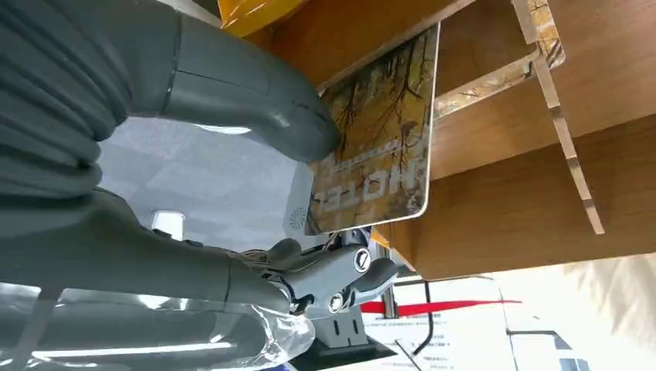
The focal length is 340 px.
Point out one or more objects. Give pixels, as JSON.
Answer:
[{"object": "card", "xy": [382, 131]}]

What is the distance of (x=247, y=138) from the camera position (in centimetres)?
174.8

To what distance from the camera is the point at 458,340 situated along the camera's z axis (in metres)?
4.97
